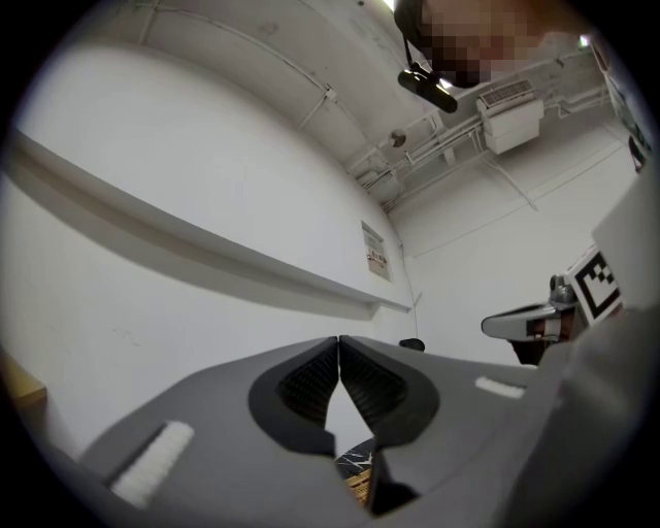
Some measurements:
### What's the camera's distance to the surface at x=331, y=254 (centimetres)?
89.9 centimetres

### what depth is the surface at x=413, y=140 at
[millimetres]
1557 millimetres

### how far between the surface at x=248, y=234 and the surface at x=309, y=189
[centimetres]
61.3 centimetres

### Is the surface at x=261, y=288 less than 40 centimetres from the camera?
No

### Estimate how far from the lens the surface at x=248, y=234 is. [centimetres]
55.7 centimetres

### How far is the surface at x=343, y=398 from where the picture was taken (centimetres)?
73.3 centimetres

